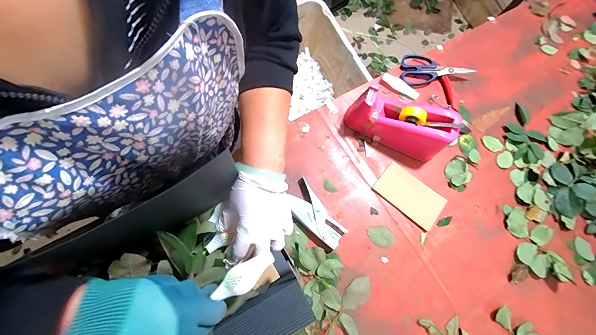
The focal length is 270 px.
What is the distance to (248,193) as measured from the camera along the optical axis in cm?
36.0

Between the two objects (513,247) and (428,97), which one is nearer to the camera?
(513,247)

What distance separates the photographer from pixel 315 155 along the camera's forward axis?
58.6cm

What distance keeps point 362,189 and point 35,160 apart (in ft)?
1.635

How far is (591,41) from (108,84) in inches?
42.26

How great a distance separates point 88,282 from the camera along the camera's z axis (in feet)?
0.914

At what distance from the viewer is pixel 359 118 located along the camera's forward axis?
558 millimetres

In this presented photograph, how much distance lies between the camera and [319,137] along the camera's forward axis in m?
0.595

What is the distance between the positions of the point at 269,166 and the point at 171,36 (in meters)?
0.196

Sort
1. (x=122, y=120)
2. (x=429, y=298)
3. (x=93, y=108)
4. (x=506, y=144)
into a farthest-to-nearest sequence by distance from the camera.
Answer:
(x=506, y=144) > (x=429, y=298) > (x=122, y=120) > (x=93, y=108)

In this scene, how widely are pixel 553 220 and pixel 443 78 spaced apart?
14.93 inches

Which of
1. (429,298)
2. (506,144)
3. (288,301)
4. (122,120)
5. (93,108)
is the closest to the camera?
(93,108)

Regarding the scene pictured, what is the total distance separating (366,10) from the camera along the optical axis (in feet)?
5.268

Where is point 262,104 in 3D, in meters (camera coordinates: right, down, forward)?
(-0.047, -0.084, 0.360)

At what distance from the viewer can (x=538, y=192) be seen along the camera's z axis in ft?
1.907

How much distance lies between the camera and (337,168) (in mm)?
581

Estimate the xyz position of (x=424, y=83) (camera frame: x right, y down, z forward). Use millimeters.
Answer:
(297, -197, 638)

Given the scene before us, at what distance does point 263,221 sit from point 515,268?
20.41 inches

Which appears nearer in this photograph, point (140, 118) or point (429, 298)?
point (140, 118)

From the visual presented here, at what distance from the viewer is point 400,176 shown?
575 millimetres

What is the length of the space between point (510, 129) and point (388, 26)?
1217 millimetres

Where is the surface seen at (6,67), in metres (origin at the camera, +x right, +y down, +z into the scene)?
(-0.172, -0.059, 0.160)

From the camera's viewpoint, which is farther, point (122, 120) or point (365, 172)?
point (365, 172)
